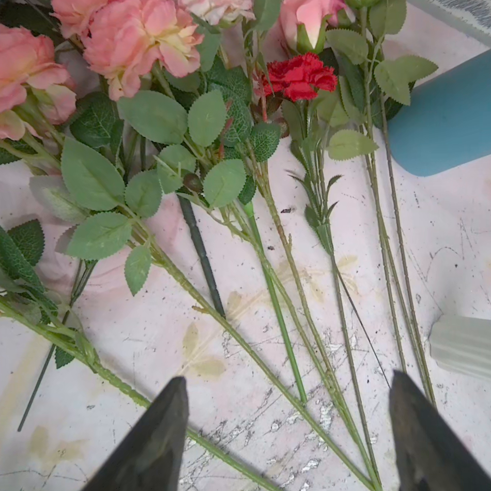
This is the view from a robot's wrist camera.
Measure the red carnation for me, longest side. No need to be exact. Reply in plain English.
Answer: Maybe 0.06 m.
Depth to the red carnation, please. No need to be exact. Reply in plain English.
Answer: Roughly 0.31 m.
